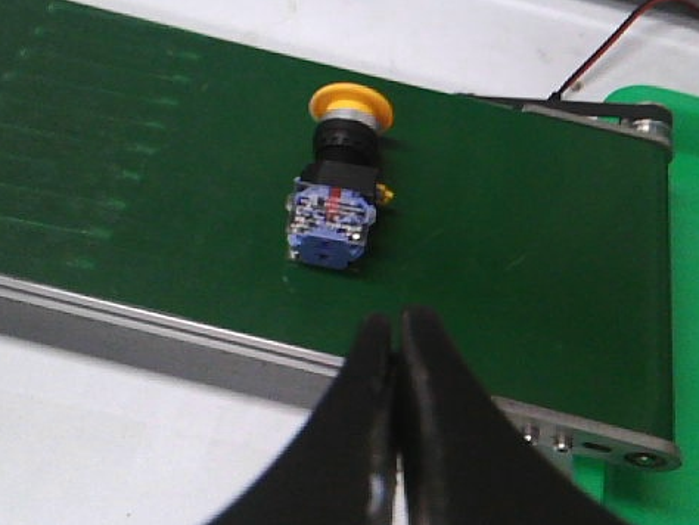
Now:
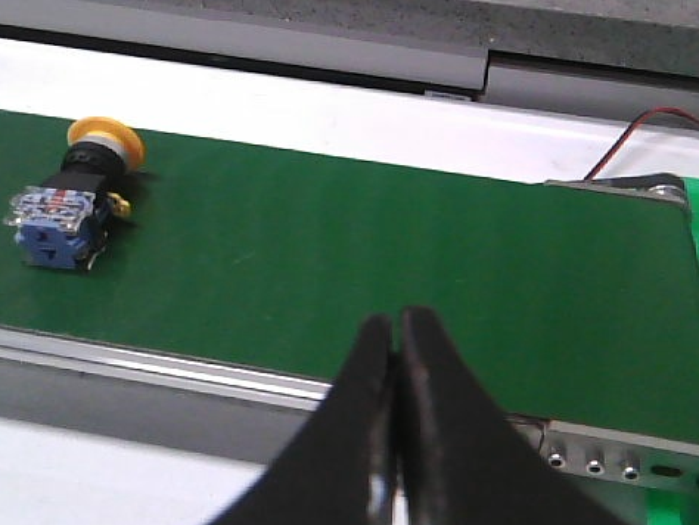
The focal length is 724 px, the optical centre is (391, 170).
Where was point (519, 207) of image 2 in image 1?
[493, 135]
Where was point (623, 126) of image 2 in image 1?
[622, 9]
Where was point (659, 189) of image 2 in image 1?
[645, 124]
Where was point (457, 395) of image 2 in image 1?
on the gripper
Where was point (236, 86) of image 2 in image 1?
out of view
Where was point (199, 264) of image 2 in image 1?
[135, 186]
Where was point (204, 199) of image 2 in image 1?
[143, 101]
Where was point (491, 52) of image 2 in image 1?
out of view
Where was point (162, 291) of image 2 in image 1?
[93, 218]
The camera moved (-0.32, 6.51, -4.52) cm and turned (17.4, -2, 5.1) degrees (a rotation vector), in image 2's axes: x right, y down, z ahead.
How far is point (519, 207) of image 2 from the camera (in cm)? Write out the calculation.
In image 1: (493, 135)
Lens distortion: small
Corrected for the turn = (493, 135) rotated by (-17.4, 2, -5.1) degrees = (529, 349)
Shift in y = 349 − 207 = 142 px
Pixels from centre = 349 − 170 = 179 px
Depth = (focal length × move down − pixels from centre × move ahead) / shift = (724 × 6.51 − 179 × (-4.52)) / 142 = (4713.24 − (-809.08)) / 142 = 5522.32 / 142 = 38.9 cm
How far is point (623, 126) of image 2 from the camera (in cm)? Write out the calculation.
In image 1: (622, 9)
Lens distortion: small
Corrected for the turn = (622, 9) rotated by (-17.4, 2, -5.1) degrees = (639, 210)
Shift in y = 210 − 126 = 84 px
Pixels from centre = 210 − 170 = 40 px
Depth = (focal length × move down − pixels from centre × move ahead) / shift = (724 × 6.51 − 40 × (-4.52)) / 84 = (4713.24 − (-180.8)) / 84 = 4894.04 / 84 = 58.3 cm
